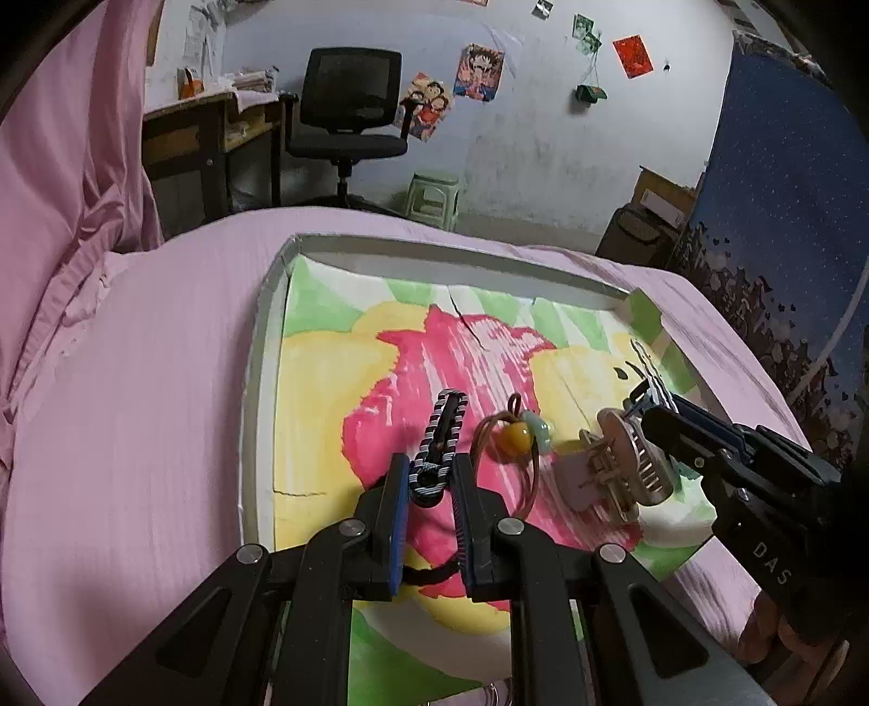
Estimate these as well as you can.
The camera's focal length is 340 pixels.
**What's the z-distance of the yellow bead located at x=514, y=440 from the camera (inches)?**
6.2 inches.

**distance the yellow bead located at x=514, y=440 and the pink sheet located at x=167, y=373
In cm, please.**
19.0 centimetres.

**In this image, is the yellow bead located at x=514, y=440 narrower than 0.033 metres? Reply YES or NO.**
YES.

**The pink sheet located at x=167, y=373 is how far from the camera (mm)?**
144 millimetres.

